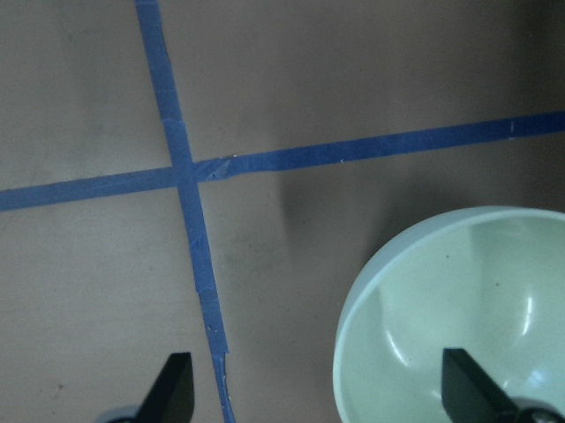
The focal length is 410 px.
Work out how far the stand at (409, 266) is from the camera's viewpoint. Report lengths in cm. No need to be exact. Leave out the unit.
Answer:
can't see any stand
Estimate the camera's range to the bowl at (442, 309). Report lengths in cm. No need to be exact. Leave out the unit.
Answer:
22
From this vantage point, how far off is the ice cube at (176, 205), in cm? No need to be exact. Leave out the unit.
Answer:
not visible
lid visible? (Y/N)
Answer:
N
